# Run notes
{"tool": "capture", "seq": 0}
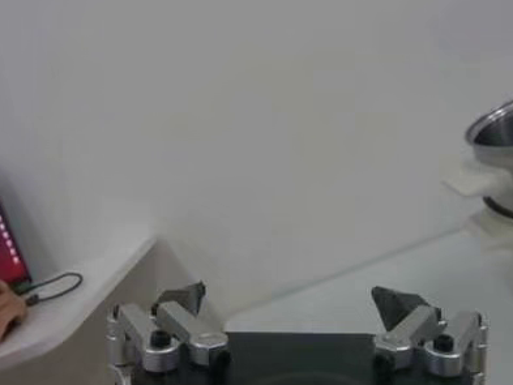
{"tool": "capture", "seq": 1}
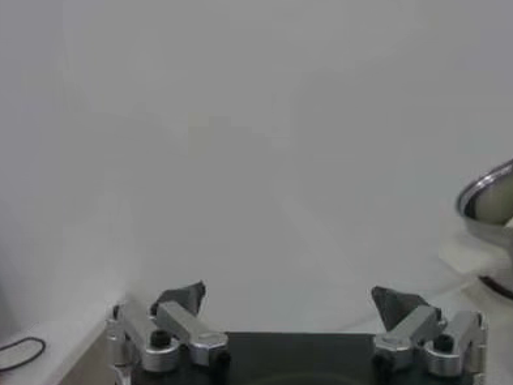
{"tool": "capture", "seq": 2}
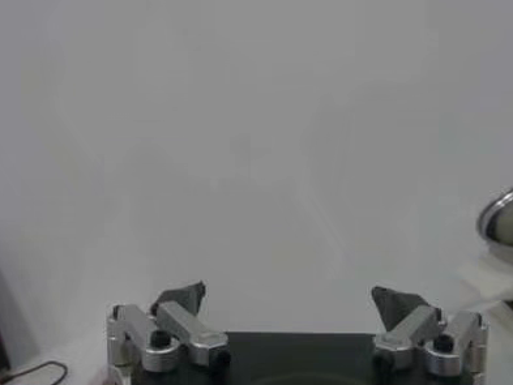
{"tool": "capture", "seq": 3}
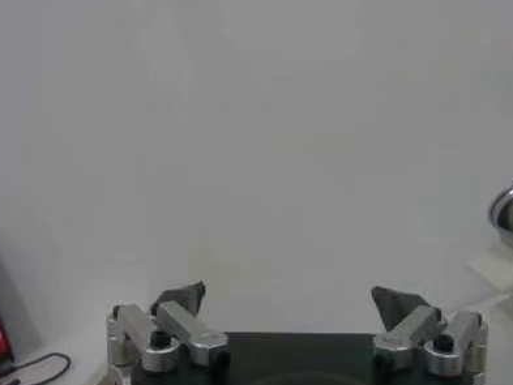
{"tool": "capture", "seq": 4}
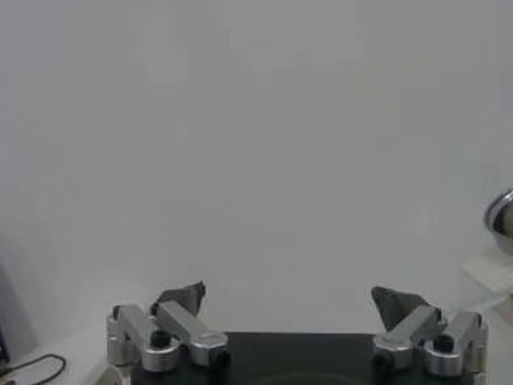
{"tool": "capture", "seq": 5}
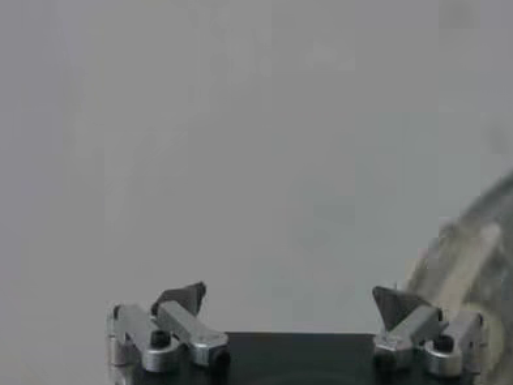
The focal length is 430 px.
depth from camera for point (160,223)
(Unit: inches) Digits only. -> 25.1
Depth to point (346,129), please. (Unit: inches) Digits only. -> 26.7
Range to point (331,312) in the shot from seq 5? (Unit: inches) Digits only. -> 24.9
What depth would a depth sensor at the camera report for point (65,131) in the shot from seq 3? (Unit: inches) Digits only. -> 29.0
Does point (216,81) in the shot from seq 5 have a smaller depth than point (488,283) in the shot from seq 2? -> no
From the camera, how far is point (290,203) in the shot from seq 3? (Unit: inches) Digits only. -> 28.2
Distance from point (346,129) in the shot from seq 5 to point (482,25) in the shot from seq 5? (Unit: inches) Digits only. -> 12.1
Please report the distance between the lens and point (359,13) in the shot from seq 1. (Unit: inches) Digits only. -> 26.7
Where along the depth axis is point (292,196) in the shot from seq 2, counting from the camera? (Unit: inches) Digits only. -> 28.5
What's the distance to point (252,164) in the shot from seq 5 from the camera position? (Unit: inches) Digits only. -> 26.1
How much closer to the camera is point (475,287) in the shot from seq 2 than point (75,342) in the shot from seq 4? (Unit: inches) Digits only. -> 12.1
